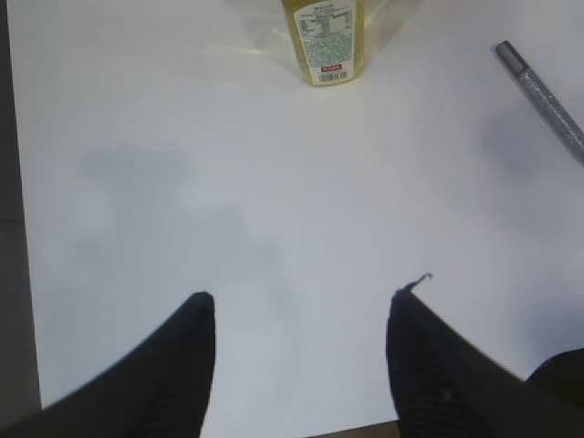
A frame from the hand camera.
If you cropped rows off the bottom of the photo one at a time, which of the yellow bottle located at (325, 27) or the grey glitter tube would disappear first?
1) the yellow bottle
2) the grey glitter tube
2
If a divider is placed between the grey glitter tube and the yellow bottle located at (325, 27), on which side of it in the image does the grey glitter tube end up, right or left?
1) right
2) left
1
Measuring the grey glitter tube's sideways offset from the gripper along the camera's left-to-right axis, is it positive or negative?
1) negative
2) positive
2
